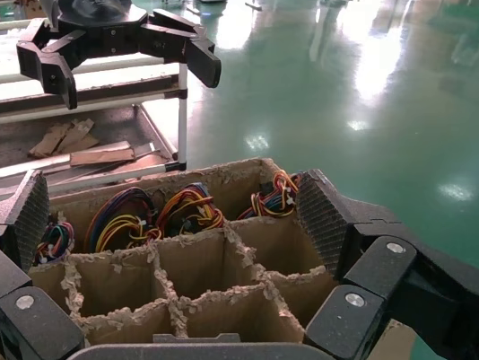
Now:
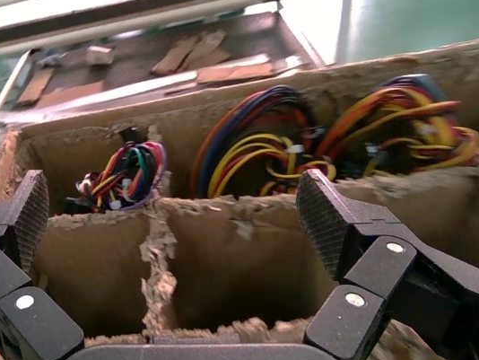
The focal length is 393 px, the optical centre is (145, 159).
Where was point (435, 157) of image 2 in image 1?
[206, 224]
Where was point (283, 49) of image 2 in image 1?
[140, 138]
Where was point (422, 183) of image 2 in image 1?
[200, 237]
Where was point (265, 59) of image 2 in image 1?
[127, 146]
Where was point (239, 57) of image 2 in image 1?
[106, 143]
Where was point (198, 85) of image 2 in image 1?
[72, 167]
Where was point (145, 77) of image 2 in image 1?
[24, 159]
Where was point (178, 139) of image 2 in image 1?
[75, 219]
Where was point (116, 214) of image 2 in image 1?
[44, 265]
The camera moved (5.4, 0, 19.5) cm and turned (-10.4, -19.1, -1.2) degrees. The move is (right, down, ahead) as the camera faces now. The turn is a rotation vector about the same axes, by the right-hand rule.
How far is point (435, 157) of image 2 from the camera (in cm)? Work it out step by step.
Match in image 1: (206, 224)
Lens distortion: small
Without the rotation = (206, 224) rotated by (10.4, 19.1, 1.2) degrees = (351, 158)
Shift in x = 351 - 435 = -84 px
Pixels from centre = 351 - 145 = 206 px
Depth = (focal length * move right - pixels from centre * move ahead) / shift = (393 * 5.4 - 206 * 19.5) / (-84) = (2122.2 - 4017) / (-84) = -1894.8 / (-84) = 22.6 cm
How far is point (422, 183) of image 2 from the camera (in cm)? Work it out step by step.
Match in image 1: (200, 237)
Lens distortion: small
Without the rotation = (200, 237) rotated by (10.4, 19.1, 1.2) degrees = (342, 171)
Shift in x = 342 - 422 = -80 px
Pixels from centre = 342 - 145 = 197 px
Depth = (focal length * move right - pixels from centre * move ahead) / shift = (393 * 5.4 - 197 * 19.5) / (-80) = (2122.2 - 3841.5) / (-80) = -1719.3 / (-80) = 21.5 cm
